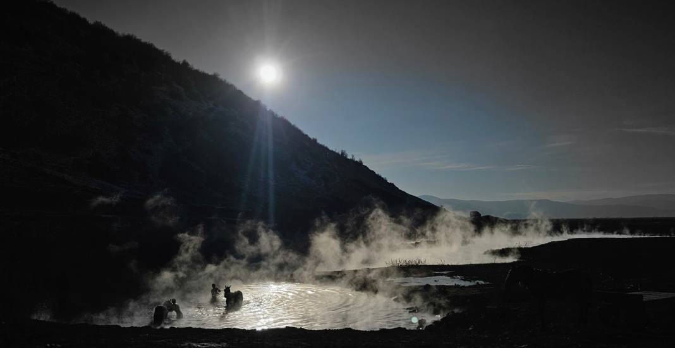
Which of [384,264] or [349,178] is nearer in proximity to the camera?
[384,264]

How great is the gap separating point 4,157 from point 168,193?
1205cm

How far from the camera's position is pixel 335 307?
1697 centimetres

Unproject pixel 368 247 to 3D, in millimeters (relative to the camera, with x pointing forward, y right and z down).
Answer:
(42375, 3581, 8391)

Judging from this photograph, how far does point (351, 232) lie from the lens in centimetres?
4578

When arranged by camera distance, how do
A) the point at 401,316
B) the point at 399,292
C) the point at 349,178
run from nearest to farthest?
the point at 401,316 → the point at 399,292 → the point at 349,178

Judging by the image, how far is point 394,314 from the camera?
1611cm

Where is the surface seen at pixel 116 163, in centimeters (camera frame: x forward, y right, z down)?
(3416, -2038, -93)

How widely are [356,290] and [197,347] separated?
13.4m

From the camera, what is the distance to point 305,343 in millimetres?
9641

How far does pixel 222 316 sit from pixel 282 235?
2259cm

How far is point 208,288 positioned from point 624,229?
6322cm

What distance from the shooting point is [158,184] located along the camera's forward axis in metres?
36.0

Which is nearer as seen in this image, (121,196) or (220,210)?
(121,196)

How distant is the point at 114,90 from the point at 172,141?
354 inches

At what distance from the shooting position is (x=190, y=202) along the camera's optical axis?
36469 mm

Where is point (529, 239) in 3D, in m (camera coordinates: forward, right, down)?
(51.59, 26.82, 9.16)

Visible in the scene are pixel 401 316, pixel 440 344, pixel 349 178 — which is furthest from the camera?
pixel 349 178

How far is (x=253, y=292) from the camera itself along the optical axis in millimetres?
19906

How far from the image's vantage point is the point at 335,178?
62031mm

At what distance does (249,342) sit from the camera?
951 centimetres

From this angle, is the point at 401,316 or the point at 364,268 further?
the point at 364,268

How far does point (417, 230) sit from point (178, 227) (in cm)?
3867
